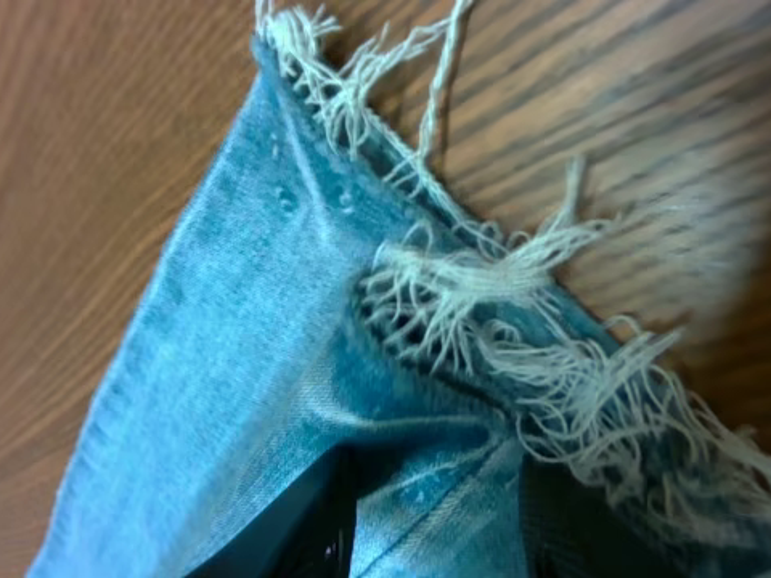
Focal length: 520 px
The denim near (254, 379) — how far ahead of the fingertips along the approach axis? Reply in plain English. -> The approach-axis offset between the TCP and the denim near (254, 379) is 3.7cm.
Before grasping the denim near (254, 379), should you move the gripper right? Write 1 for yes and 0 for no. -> 0
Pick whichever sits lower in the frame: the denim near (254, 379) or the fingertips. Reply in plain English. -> In the frame, the fingertips appear lower than the denim near (254, 379).
